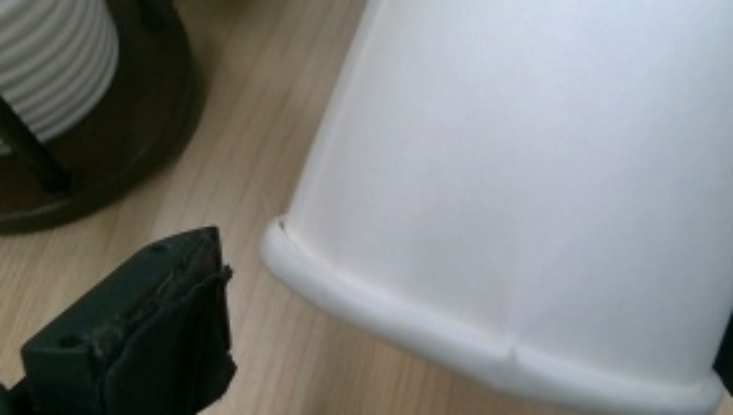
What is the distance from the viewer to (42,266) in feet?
0.563

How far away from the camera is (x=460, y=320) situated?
6.6 centimetres

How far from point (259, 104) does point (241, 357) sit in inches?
3.48

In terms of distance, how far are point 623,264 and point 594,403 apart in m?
0.017

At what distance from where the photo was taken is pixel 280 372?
16.2 centimetres

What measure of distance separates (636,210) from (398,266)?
2.9 centimetres

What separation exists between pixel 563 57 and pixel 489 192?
17 millimetres

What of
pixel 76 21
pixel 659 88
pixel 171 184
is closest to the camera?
pixel 659 88

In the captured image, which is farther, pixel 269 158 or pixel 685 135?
pixel 269 158

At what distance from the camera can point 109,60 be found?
185mm

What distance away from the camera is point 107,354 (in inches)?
2.57

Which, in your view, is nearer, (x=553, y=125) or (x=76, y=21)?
(x=553, y=125)

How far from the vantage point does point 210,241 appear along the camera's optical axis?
0.303 ft

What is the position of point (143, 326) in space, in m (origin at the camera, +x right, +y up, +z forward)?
(-0.028, -0.015, 0.072)

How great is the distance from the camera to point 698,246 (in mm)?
65

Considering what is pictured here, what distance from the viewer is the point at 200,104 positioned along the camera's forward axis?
0.656 feet

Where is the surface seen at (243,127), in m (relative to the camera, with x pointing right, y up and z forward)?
(-0.041, 0.027, 0.197)
